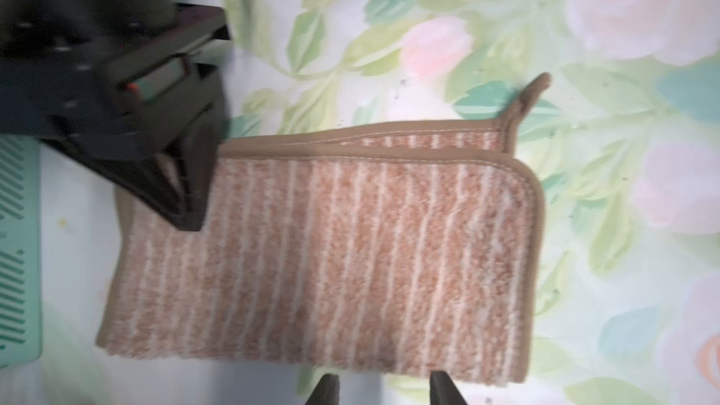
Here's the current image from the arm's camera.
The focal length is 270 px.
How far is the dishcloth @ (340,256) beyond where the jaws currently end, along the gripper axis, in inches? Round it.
3
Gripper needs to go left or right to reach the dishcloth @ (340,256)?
left
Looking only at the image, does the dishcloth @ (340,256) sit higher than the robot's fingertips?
yes
